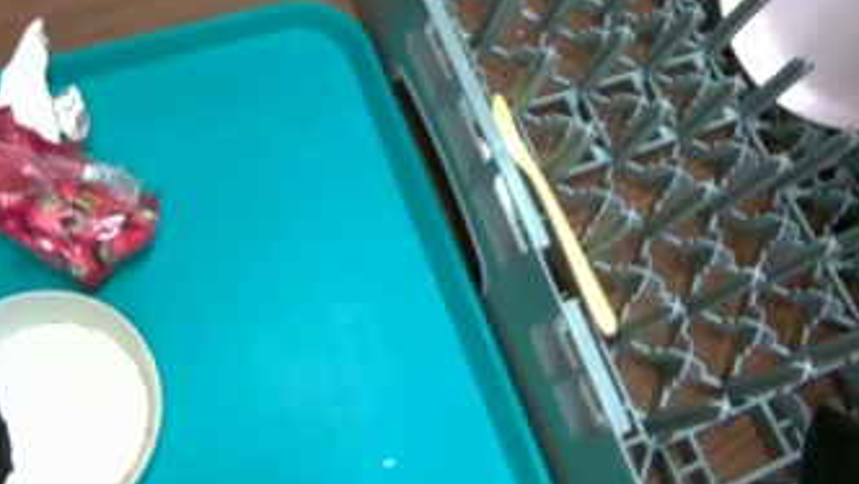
**Question:** Moving sideways, through which edge could the red wrapper leave the frame only after the longer trip: right or left?
**Answer:** right

**Question:** To tow the red wrapper further from the centre of the photo, which side of it should the rope be tied to, left or right?
**Answer:** left

